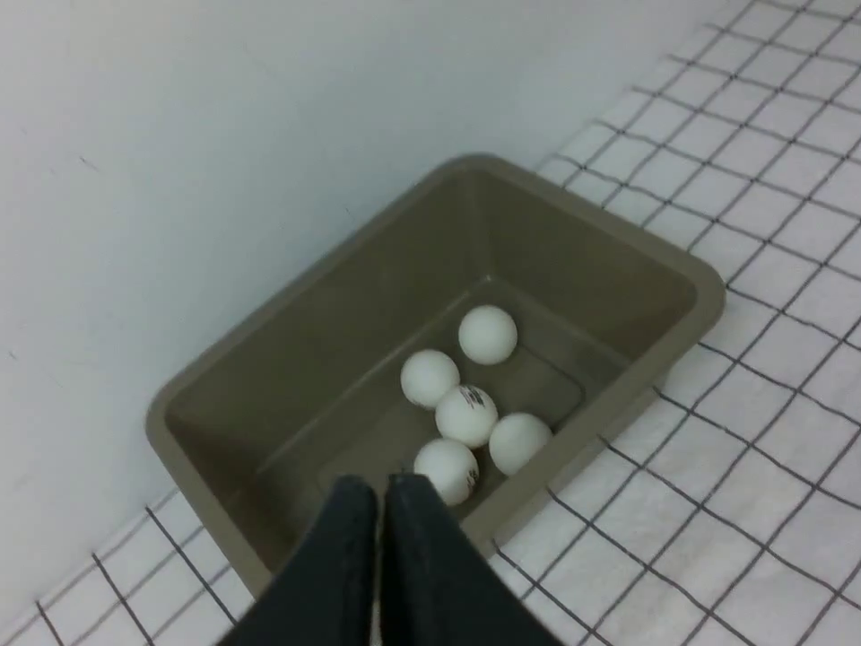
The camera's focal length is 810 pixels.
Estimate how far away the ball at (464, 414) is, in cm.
50.8
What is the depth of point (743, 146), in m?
0.621
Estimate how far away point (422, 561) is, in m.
0.090
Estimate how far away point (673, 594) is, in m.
0.437
